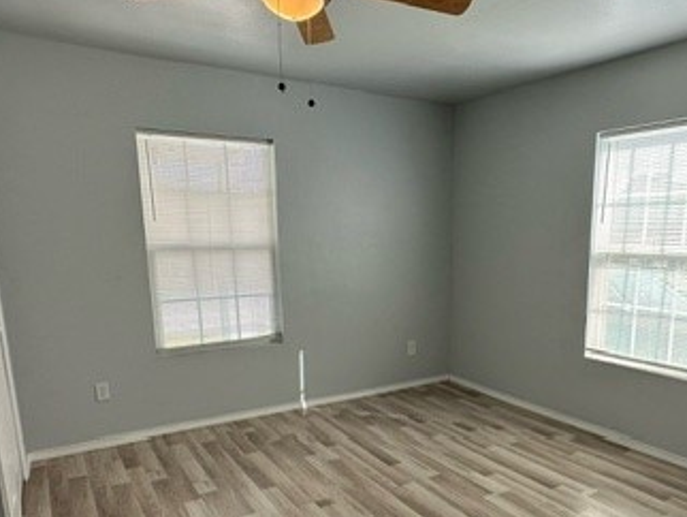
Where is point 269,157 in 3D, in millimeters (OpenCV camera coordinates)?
(-493, -694, 4309)

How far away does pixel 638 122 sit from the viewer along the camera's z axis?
3.30 meters

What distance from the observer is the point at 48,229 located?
12.0 feet

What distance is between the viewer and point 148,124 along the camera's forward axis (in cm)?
391

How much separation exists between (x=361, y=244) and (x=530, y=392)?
1.89 m

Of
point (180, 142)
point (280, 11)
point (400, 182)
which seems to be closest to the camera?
point (280, 11)

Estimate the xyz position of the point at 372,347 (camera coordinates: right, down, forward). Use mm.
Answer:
(288, 831, 4751)

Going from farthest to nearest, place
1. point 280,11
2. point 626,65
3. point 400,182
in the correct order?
point 400,182 → point 626,65 → point 280,11

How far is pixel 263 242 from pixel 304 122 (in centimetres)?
96

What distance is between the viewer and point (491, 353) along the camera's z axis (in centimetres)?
454

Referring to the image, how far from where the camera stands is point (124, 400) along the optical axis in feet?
12.6

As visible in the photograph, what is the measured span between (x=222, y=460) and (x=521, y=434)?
2050mm

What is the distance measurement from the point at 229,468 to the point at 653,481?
2557 mm

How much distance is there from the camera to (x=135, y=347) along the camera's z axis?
3864 mm

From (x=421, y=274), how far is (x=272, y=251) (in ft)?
4.70

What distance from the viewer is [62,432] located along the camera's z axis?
3.64 m

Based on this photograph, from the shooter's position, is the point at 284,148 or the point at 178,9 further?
the point at 284,148

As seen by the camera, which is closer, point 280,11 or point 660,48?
point 280,11

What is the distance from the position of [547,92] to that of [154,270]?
3.07 m

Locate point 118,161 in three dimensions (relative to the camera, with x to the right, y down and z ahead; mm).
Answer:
(-1372, -551, 3831)

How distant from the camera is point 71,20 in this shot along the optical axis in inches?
131

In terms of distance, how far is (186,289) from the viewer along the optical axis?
13.2 feet
